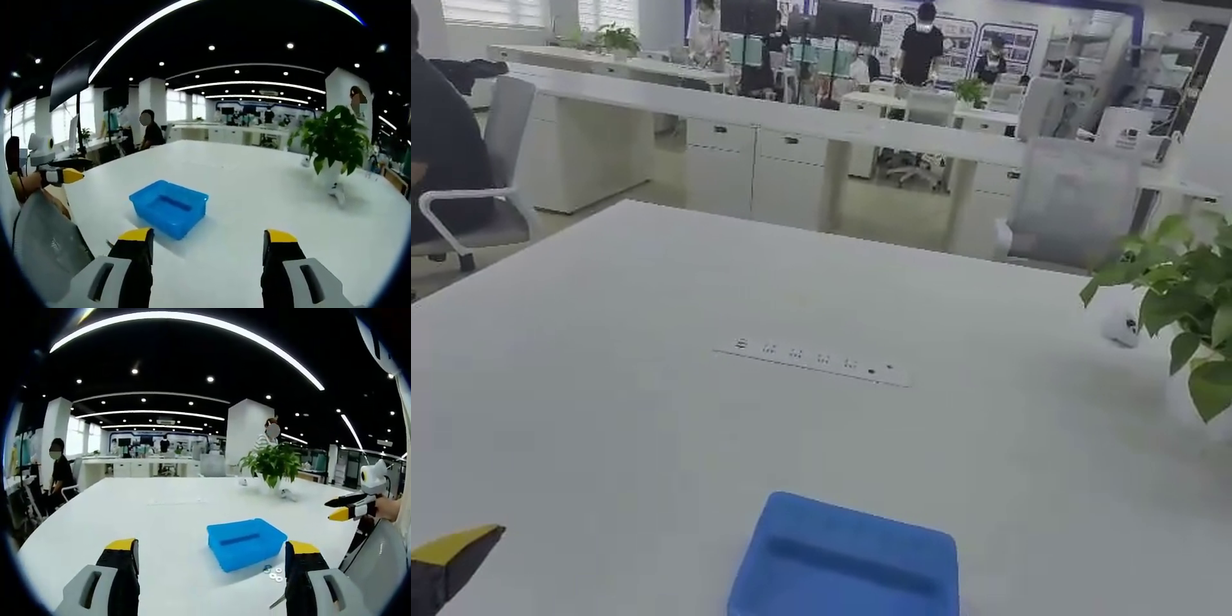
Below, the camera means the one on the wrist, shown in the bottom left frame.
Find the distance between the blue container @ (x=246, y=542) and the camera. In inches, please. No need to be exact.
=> 12 inches.
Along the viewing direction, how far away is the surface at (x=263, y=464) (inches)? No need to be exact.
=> 29 inches.
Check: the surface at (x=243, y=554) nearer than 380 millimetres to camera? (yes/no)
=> Yes.
